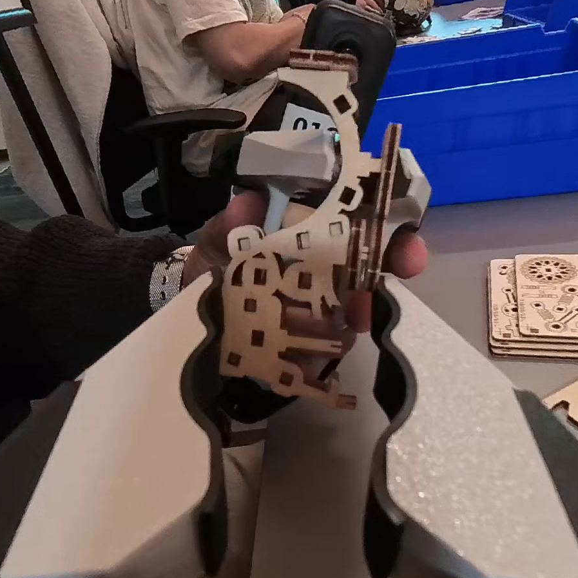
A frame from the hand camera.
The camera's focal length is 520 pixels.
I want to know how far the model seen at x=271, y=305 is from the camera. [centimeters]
The depth is 14 centimeters.

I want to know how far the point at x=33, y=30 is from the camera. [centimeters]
The depth is 102 centimeters.

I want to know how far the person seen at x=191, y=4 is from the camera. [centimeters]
The depth is 95 centimeters.

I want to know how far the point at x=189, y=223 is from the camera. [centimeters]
The depth is 115 centimeters.

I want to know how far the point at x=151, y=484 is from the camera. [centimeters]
The depth is 7 centimeters.

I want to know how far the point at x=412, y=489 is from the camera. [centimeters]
The depth is 7 centimeters.

